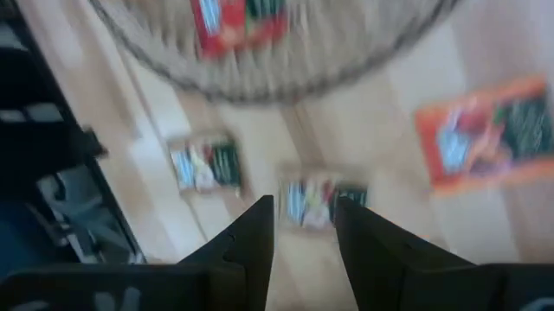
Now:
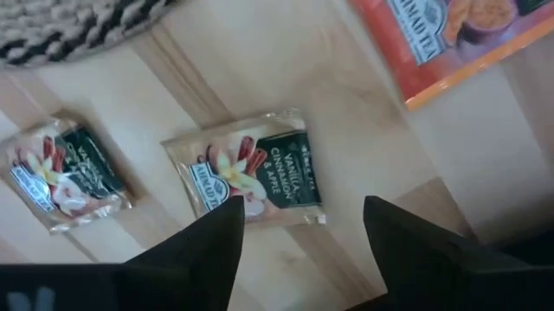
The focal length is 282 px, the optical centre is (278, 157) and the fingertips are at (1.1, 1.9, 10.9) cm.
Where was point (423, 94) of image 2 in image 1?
[445, 189]
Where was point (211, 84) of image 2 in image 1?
[320, 143]
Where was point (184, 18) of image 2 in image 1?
[317, 105]
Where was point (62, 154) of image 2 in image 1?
[213, 154]
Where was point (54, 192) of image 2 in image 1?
[197, 175]
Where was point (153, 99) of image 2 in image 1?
[279, 139]
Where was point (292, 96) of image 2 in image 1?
[366, 164]
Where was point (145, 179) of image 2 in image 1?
[254, 182]
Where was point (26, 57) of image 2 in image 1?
[215, 94]
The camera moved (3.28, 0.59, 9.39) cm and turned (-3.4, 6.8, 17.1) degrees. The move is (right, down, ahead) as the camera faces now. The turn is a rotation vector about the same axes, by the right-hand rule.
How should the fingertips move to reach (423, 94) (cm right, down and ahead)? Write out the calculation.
Match in image 1: (445, 189)
Lens distortion: small
Without the rotation = (445, 189) rotated by (3.4, -6.8, -17.1) degrees = (402, 128)
Disparity in y = 128 - 94 = 34 px
Pixels from centre = 128 - 157 = -29 px
Depth = (focal length * move down - pixels from centre * move ahead) / disparity = (282 * 0.59 - (-29) * 9.39) / 34 = (166.38 - (-272.31)) / 34 = 438.69 / 34 = 12.9 cm
Right of the camera = (x - centre x) * depth / focal length = (423 - 278) * 12.9 / 282 = 6.6 cm
Down from the camera = (y - centre y) * depth / focal length = (94 - 157) * 12.9 / 282 = -2.9 cm
Offset = (right, down, depth) - fingertips = (6.6, -2.9, 12.9) - (1.1, 1.9, 10.9) = (5.5, -4.8, 2.0) cm
Is that point where the fingertips would close? no
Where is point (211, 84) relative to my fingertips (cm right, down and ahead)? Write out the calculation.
Match in image 1: (320, 143)
Lens distortion: small
Without the rotation = (320, 143) rotated by (3.4, -6.8, -17.1) degrees = (278, 120)
Disparity in x = 278 - 211 = 67 px
Pixels from centre = 278 - 278 = 0 px
Depth = (focal length * move right - pixels from centre * move ahead) / disparity = (282 * 3.28 - 0 * 9.39) / 67 = (924.96 - 0) / 67 = 924.96 / 67 = 13.8 cm
Right of the camera = (x - centre x) * depth / focal length = (211 - 278) * 13.8 / 282 = -3.3 cm
Down from the camera = (y - centre y) * depth / focal length = (84 - 157) * 13.8 / 282 = -3.6 cm
Offset = (right, down, depth) - fingertips = (-3.3, -3.6, 13.8) - (1.1, 1.9, 10.9) = (-4.4, -5.5, 2.9) cm
Is that point where the fingertips would close? no
